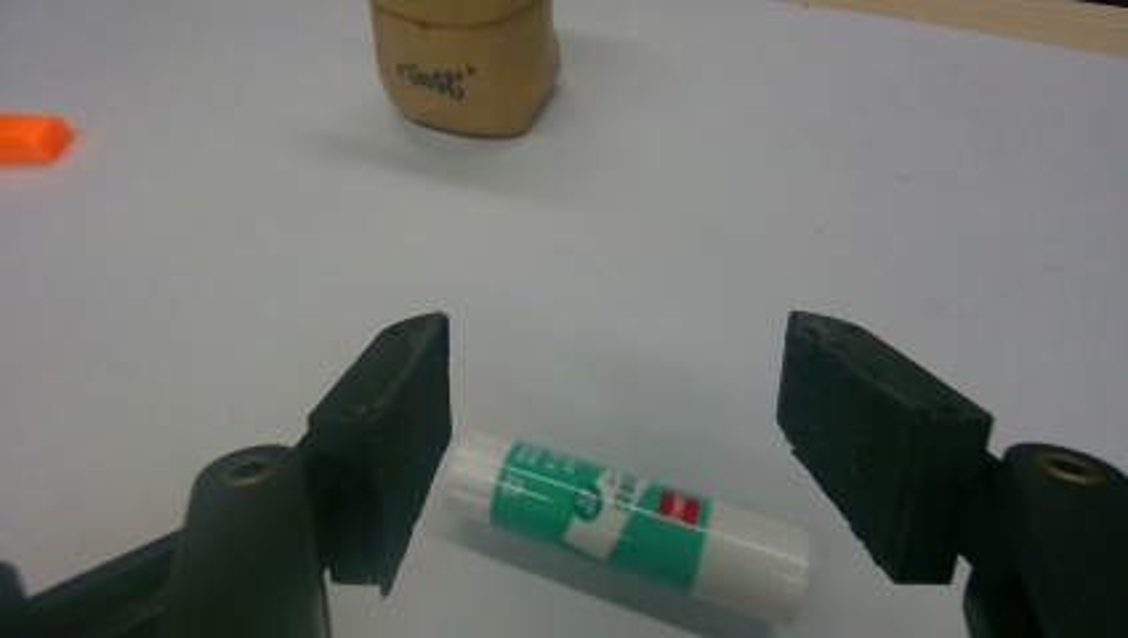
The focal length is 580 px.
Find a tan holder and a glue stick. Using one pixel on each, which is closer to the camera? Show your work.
Tan holder: at (466, 51), depth ≈ 23.3 cm
Glue stick: at (690, 540), depth ≈ 14.4 cm
Comparison: 14.4 < 23.3
Closer: glue stick
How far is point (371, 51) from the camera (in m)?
0.325
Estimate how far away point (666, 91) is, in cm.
28.7
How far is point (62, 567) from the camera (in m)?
0.175
